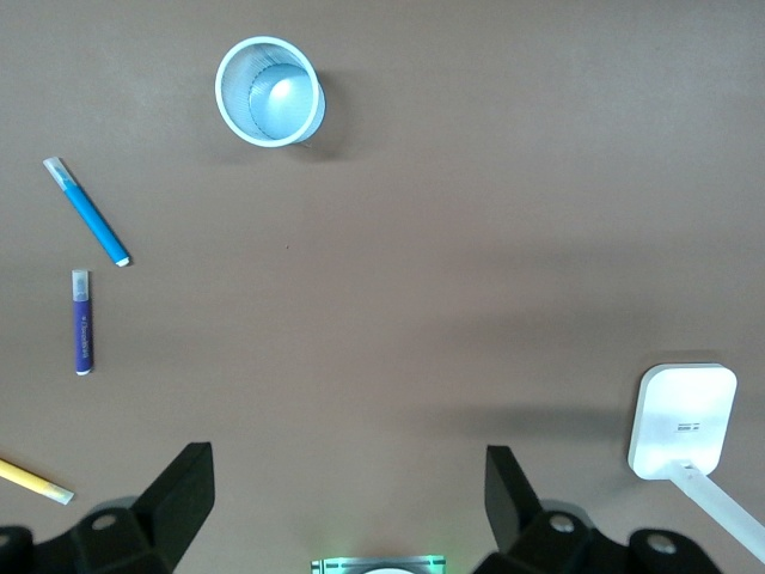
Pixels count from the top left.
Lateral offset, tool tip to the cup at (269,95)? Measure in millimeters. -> left 109 mm
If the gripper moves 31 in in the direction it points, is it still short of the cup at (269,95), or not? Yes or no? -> no
